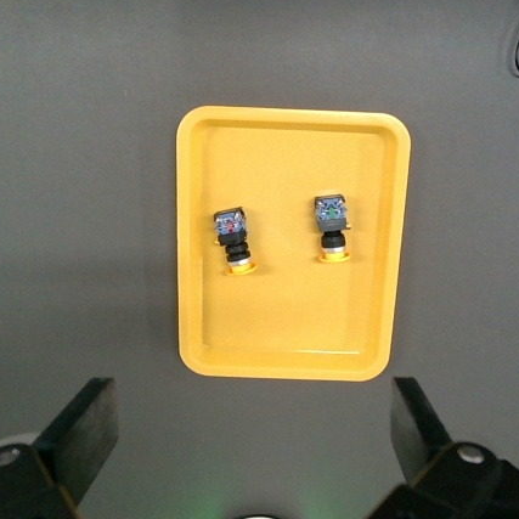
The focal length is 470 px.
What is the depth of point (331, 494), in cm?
67.0
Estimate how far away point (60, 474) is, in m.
0.115
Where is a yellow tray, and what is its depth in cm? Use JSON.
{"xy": [303, 317], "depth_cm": 60.7}
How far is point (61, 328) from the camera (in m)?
0.617
